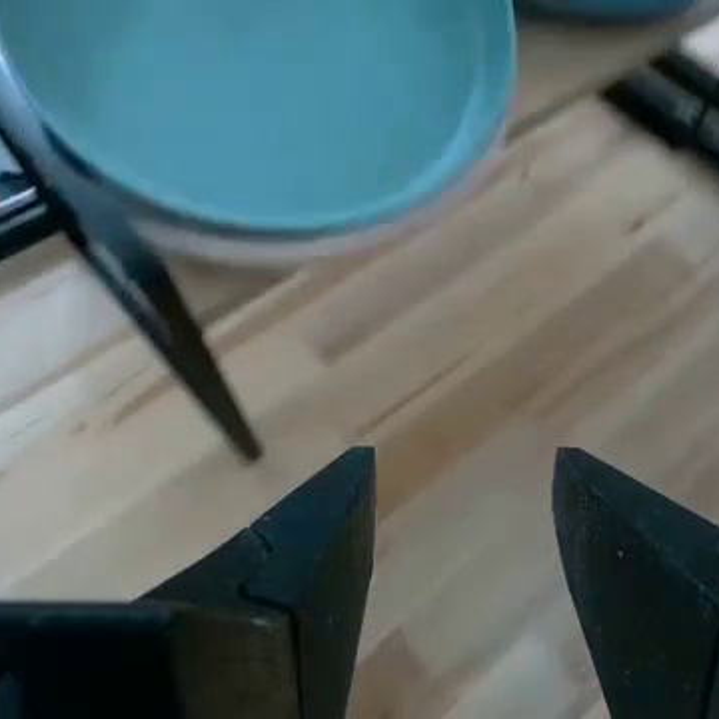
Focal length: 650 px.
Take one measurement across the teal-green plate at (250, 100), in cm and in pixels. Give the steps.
Actual size ≈ 16.2 cm
Edge pixels: (40, 116), (504, 116)
Size in the image = 504 - 40 = 464 px
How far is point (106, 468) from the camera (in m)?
0.342
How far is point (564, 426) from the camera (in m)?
0.380
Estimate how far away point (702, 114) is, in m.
0.507
